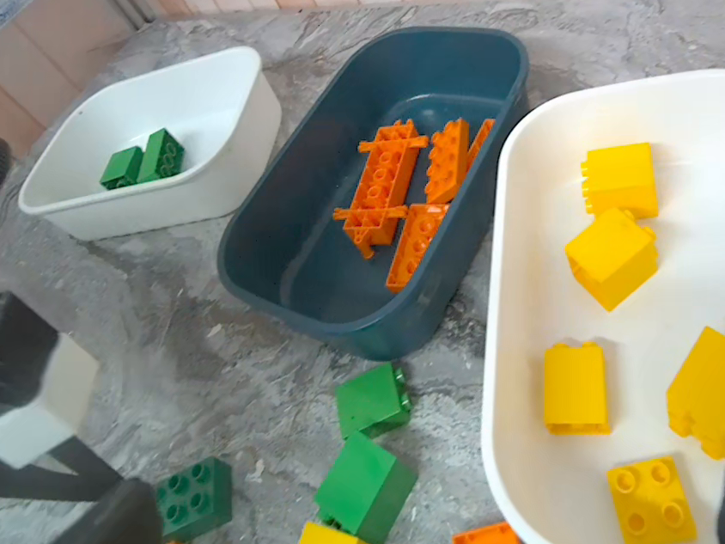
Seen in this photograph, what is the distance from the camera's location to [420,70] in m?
0.47

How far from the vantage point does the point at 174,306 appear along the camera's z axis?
505mm

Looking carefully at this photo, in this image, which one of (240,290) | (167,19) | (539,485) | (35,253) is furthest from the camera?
(167,19)

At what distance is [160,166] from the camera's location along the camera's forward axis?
582 millimetres

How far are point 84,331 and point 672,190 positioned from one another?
48.1 cm

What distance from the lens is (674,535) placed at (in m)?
0.26

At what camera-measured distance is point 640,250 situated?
0.998ft

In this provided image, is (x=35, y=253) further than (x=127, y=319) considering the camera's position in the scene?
Yes

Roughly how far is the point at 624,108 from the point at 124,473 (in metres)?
0.40

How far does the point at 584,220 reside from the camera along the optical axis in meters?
0.36

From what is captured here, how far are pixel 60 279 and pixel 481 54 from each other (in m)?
0.45

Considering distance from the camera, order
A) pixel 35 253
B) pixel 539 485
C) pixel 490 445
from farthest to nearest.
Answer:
pixel 35 253 → pixel 539 485 → pixel 490 445

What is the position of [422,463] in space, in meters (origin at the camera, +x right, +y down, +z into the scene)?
(0.036, 0.098, 0.342)

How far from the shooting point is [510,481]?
0.26 m

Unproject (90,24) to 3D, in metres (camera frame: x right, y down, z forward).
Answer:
(-0.403, -0.353, 0.879)

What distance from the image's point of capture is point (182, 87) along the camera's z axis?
2.008 feet

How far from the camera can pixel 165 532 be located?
374 mm

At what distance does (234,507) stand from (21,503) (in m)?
0.18

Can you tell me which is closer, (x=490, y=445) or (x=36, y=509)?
(x=490, y=445)

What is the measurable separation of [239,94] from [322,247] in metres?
0.23

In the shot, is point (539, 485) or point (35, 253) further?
point (35, 253)

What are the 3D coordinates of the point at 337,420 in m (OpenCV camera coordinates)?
(-0.013, 0.083, 0.381)

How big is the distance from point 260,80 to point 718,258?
399 mm
